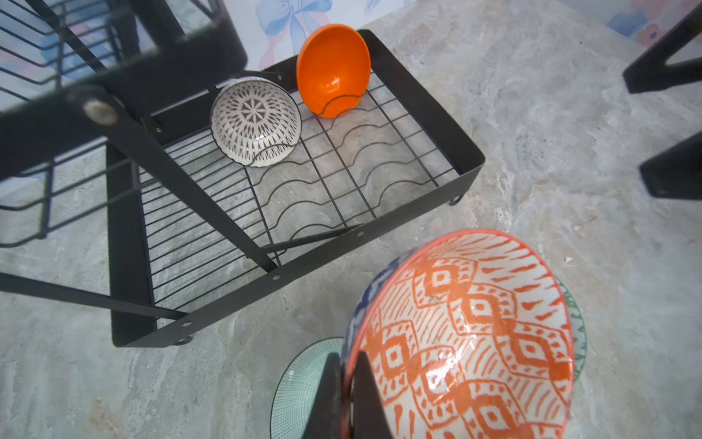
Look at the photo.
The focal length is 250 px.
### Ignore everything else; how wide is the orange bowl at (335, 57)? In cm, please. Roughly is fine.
Best guess: 11 cm.

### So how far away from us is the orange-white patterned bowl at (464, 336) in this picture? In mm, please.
Looks like 142 mm.

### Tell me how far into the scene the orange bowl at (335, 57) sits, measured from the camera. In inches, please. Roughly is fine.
14 in or so.

